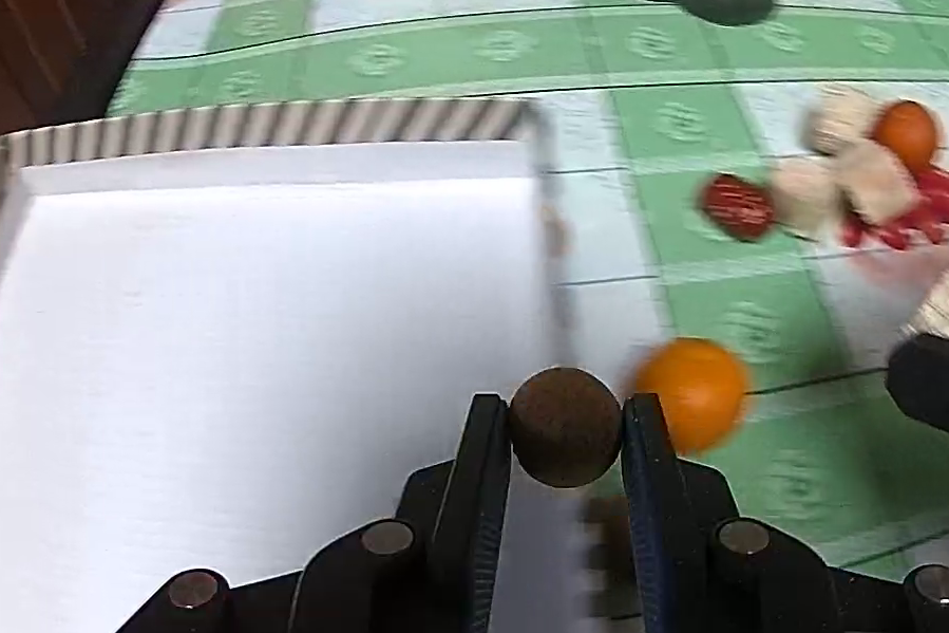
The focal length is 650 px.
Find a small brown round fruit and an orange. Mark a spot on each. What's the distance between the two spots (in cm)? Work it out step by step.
Small brown round fruit: at (566, 425), depth: about 11.2 cm
Orange: at (693, 395), depth: about 16.4 cm
Difference across the image: about 3.4 cm
Depth difference = 16.4 - 11.2 = 5.2 cm
Total distance = sqrt(difference across the image^2 + depth difference^2) = sqrt(3.4^2 + 5.2^2) = 6.2 cm
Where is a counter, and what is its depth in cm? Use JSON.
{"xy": [490, 50], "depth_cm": 28.5}
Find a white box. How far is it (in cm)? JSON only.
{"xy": [226, 356], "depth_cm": 18.6}
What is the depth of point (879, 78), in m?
0.287
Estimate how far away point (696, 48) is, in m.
0.291
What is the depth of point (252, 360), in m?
0.186
